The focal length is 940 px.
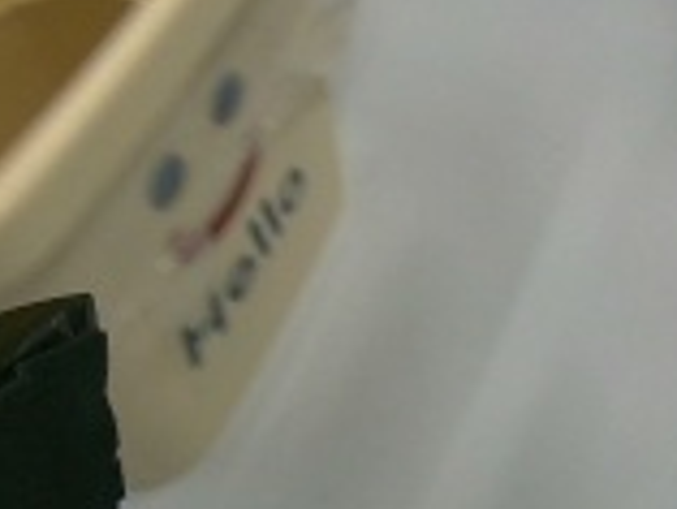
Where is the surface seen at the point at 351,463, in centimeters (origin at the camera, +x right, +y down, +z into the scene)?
(0.5, 6.6, 29.6)

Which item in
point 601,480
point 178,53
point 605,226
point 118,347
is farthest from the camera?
point 605,226

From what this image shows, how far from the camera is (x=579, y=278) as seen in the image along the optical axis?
0.318 meters

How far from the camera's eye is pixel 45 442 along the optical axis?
83 mm

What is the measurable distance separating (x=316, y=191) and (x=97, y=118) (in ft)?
0.429

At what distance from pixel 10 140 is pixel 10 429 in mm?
244

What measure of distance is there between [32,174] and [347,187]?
18.0 centimetres

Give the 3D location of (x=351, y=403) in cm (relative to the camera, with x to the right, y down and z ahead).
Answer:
(0.5, 4.9, 30.6)

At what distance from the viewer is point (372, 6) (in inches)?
15.75

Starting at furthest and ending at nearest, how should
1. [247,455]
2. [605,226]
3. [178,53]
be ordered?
[605,226]
[247,455]
[178,53]

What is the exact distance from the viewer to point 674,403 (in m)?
0.288

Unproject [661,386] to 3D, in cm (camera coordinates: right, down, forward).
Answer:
(10.5, 4.3, 29.2)

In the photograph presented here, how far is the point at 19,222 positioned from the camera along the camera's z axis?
18.3cm

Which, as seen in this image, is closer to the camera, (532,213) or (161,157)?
(161,157)

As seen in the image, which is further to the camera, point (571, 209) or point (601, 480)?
point (571, 209)

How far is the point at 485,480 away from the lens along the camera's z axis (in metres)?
0.285

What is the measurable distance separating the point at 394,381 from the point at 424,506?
0.144 ft

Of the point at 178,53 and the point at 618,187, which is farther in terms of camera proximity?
the point at 618,187

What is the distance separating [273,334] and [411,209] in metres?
0.069

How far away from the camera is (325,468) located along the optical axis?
296 millimetres

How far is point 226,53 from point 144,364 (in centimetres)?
8.1

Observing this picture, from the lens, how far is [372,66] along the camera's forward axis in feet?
1.253

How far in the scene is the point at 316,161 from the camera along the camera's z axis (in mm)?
308
